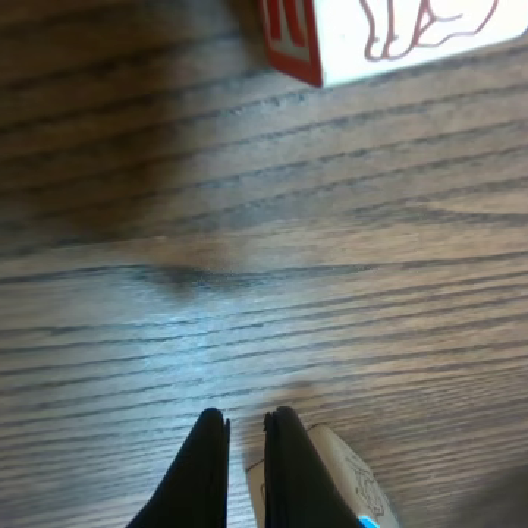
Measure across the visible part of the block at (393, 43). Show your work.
Physical size ≈ 3.5 cm
Endpoints: (267, 43), (497, 43)
Size in the image = 497 - 267 = 230 px
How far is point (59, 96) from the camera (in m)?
0.086
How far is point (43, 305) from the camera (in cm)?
10.5
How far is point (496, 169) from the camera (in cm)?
11.0
